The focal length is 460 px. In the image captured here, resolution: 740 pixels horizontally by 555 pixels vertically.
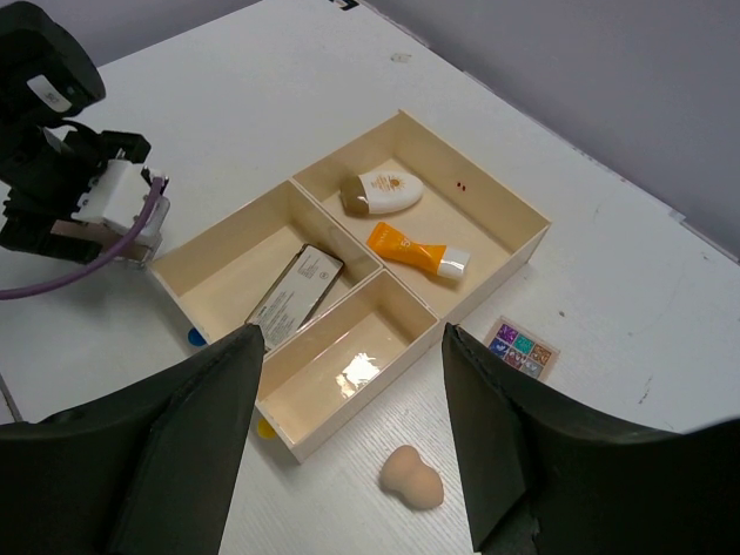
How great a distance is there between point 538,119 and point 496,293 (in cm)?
32.5

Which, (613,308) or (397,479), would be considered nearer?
(397,479)

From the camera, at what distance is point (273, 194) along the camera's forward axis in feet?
1.595

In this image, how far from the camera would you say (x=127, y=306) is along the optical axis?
485 mm

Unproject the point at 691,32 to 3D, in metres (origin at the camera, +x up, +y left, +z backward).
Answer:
(0.254, -0.332, -0.474)

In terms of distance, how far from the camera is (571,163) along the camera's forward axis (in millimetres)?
610

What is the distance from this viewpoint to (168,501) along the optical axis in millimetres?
83

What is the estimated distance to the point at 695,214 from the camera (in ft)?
1.884

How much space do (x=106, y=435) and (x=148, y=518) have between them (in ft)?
0.070

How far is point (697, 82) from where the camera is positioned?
495 mm

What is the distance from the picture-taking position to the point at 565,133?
656 mm

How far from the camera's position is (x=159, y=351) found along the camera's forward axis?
18.12 inches

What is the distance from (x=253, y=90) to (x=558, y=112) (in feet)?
1.434

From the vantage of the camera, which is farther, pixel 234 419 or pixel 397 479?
pixel 397 479

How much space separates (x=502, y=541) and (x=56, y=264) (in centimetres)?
57.0

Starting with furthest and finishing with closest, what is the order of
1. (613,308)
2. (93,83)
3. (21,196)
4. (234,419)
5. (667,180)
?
(667,180) > (613,308) > (21,196) > (93,83) > (234,419)

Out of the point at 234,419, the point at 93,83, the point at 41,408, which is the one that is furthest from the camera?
the point at 41,408

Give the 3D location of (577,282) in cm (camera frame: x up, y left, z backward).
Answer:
(-0.5, -23.4, -51.6)

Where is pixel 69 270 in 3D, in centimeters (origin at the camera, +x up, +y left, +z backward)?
(0.8, 33.3, -50.6)

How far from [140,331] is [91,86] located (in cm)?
23.8

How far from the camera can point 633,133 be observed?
0.579 m

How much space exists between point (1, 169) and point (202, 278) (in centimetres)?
19.5

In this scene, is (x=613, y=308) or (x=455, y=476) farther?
(x=613, y=308)
